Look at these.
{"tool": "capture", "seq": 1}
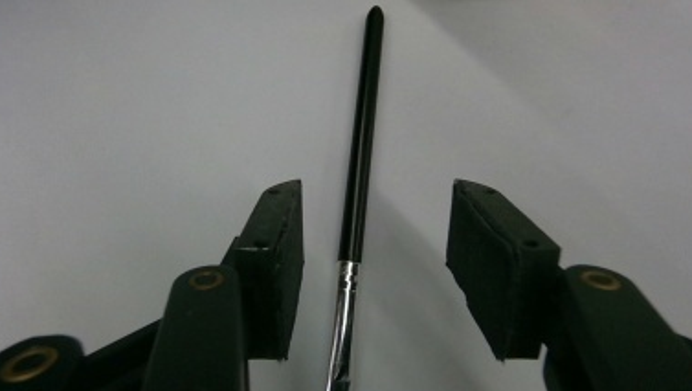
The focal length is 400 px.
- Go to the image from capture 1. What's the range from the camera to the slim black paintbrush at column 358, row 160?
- 139 millimeters
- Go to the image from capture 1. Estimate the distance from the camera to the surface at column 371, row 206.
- 136 millimeters
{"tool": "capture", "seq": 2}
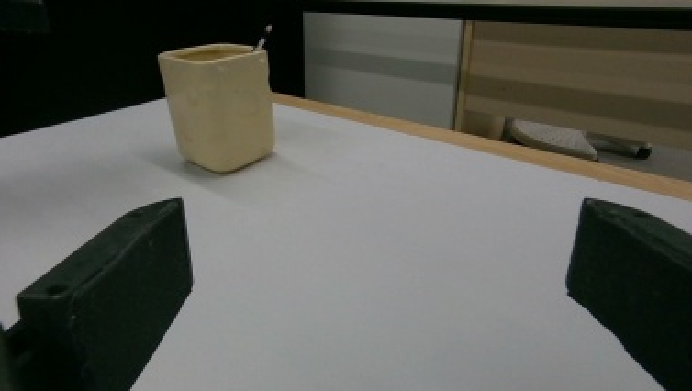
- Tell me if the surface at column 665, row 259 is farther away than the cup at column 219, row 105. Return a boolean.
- False
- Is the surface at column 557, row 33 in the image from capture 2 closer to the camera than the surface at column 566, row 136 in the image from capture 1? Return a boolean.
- False
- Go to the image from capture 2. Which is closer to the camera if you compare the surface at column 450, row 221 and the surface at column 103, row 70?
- The surface at column 450, row 221
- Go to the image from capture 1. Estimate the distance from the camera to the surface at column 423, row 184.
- 140 millimeters
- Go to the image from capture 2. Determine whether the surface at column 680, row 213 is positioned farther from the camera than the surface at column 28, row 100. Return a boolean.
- False
